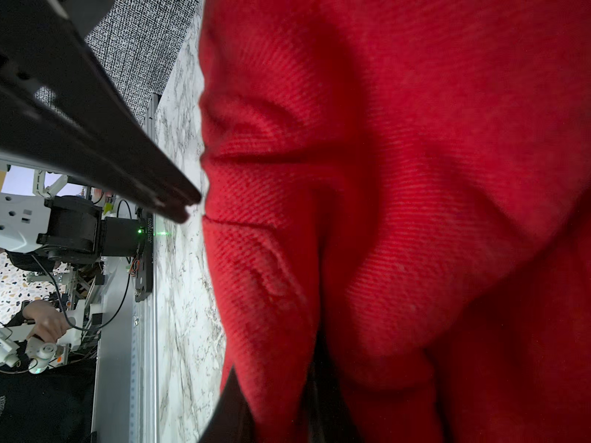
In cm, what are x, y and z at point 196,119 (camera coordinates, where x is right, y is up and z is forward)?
(-13.8, 13.1, 32.9)

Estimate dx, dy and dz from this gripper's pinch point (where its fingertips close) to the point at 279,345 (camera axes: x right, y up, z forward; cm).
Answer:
(0.3, 2.1, -3.7)

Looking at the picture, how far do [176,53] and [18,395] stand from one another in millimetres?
1093

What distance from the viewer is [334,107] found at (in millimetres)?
56

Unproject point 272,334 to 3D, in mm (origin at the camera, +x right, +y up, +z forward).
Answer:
(-6, -25, 58)

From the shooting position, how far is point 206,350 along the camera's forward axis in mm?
221

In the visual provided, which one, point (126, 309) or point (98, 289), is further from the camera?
point (98, 289)

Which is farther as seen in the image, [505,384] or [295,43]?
[505,384]

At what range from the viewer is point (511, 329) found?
7.6 cm

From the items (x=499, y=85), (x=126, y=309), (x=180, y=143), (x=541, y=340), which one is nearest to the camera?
(x=499, y=85)

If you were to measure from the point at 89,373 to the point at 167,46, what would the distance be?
1.104 m

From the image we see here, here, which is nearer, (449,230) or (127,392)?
(449,230)

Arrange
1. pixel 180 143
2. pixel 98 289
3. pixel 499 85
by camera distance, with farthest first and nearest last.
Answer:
1. pixel 98 289
2. pixel 180 143
3. pixel 499 85

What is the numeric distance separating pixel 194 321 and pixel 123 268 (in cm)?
41.4

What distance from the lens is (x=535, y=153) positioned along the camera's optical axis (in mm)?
52

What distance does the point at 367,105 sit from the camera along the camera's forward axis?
0.192 feet

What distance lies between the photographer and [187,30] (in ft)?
1.365

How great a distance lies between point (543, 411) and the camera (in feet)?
0.231

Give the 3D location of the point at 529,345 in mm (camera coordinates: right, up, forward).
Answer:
(63, -31, 73)

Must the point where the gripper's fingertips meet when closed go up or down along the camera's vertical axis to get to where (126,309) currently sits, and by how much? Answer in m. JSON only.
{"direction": "down", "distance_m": 0.107}

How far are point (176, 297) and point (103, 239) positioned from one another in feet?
0.700

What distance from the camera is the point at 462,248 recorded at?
2.23 inches

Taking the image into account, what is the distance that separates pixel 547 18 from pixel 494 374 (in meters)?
0.079

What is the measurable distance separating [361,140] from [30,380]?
49.81 inches

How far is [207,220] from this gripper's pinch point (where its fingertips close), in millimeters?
61

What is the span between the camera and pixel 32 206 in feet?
0.991

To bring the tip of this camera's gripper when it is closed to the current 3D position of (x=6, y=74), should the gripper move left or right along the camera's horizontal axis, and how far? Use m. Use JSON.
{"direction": "left", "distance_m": 0.053}
